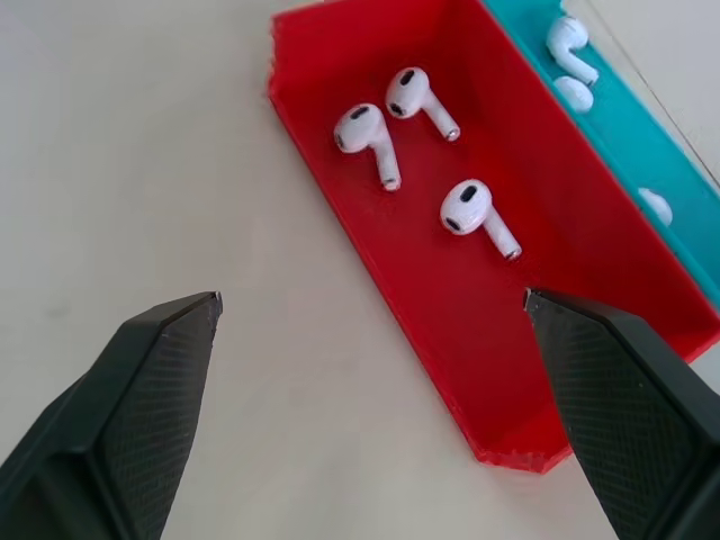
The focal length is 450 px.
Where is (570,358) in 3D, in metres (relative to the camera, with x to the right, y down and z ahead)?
(0.041, 0.017, 0.083)

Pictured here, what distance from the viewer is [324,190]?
0.21 meters

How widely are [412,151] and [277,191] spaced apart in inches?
2.90

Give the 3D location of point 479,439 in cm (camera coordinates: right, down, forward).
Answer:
(5.2, 7.0, 18.2)

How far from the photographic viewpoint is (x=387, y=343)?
19.2 cm

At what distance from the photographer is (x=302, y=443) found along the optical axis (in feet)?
0.56

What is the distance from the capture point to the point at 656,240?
18.4cm

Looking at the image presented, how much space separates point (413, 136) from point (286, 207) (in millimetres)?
79

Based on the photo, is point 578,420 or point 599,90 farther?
point 599,90

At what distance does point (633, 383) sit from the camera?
0.07m

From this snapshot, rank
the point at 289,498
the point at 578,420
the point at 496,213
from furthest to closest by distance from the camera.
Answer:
the point at 496,213, the point at 289,498, the point at 578,420

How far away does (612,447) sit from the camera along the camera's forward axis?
70 mm

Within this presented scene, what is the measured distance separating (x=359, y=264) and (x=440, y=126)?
0.09 metres

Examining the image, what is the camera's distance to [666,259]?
0.599 feet

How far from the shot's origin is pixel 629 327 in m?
0.07

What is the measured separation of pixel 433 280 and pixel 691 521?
0.503ft
